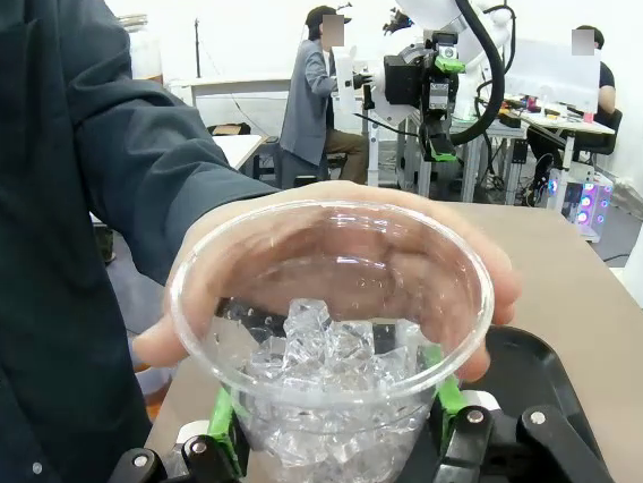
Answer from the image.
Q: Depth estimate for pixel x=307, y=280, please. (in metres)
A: I'd estimate 0.156 metres.
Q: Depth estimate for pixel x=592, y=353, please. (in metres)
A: I'd estimate 0.389 metres.
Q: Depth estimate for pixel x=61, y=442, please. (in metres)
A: I'd estimate 0.265 metres.
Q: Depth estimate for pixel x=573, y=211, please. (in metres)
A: I'd estimate 2.418 metres.
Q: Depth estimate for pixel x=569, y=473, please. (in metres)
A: I'd estimate 0.073 metres.
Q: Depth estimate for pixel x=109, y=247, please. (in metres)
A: I'd estimate 2.259 metres.
